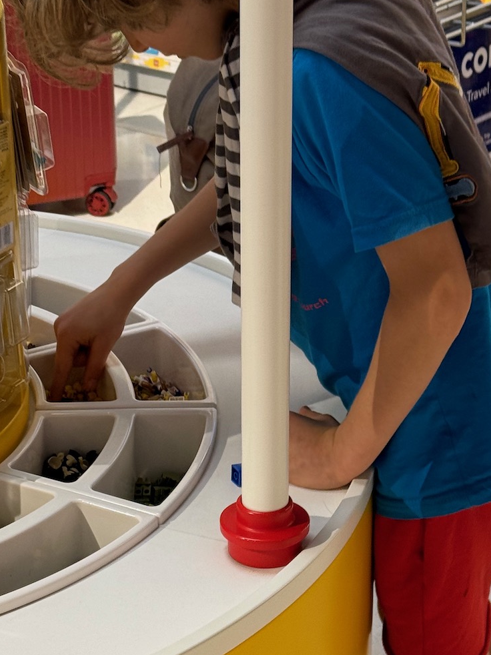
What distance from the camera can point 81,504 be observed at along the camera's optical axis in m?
1.32

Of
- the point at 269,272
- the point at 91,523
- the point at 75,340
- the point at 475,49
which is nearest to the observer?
the point at 269,272

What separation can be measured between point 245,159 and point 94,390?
626 mm

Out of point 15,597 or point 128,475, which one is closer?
point 15,597

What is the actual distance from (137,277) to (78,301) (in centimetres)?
11

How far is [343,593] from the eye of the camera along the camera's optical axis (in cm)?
131

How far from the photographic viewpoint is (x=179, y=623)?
115 centimetres

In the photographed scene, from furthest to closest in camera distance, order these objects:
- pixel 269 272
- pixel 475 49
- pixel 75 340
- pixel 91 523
pixel 475 49
pixel 75 340
pixel 91 523
pixel 269 272

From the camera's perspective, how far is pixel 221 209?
140cm

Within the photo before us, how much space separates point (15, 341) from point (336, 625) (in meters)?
0.44

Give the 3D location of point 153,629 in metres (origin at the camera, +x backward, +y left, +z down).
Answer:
(-1.15, 0.08, 0.25)

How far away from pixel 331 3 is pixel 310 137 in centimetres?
12

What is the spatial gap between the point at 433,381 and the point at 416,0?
1.18 ft

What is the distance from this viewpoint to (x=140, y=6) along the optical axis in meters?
1.21

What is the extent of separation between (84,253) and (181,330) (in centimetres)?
25

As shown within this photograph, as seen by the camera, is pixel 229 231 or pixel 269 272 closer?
pixel 269 272

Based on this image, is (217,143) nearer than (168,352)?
Yes

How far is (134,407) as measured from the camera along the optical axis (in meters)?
1.49

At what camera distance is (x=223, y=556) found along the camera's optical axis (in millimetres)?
1246

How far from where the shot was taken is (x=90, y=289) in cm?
177

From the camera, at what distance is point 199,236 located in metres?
1.63

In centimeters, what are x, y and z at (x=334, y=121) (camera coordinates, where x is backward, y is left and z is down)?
(-117, -7, -17)

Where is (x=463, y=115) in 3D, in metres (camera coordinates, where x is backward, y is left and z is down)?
(-1.24, -0.19, -0.18)
